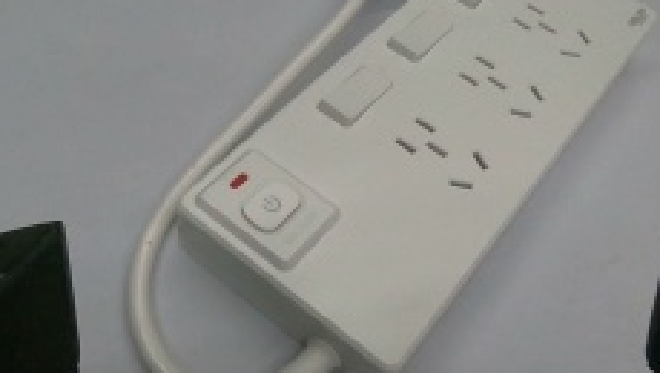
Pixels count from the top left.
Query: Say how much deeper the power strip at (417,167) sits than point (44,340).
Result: Estimated 131 millimetres.
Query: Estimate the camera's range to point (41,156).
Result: Close to 225 millimetres.
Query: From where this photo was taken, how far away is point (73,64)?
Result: I'd estimate 251 millimetres.
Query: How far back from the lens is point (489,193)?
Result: Maybe 212 millimetres.
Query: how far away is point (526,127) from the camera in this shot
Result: Maybe 232 millimetres.
